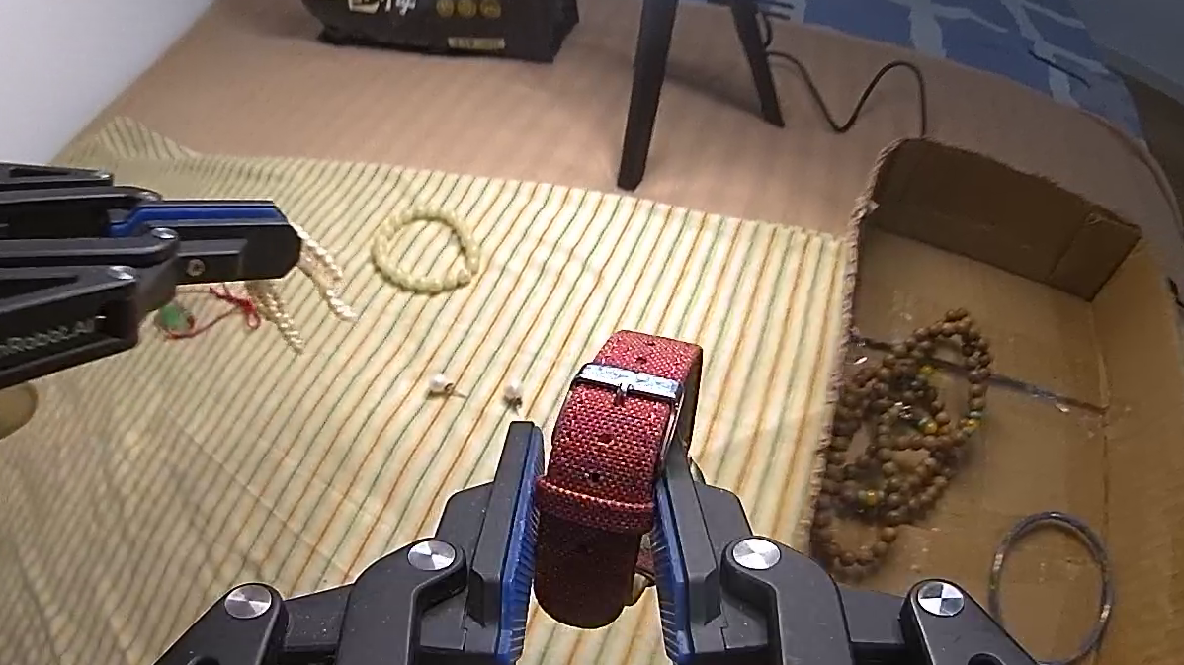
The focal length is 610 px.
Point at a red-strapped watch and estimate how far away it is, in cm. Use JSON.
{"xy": [634, 399], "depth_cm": 10.5}
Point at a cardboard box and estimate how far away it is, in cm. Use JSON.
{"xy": [1085, 430], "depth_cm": 21.5}
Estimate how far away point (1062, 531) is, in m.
0.188
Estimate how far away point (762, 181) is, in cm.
34.0
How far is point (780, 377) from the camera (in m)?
0.254
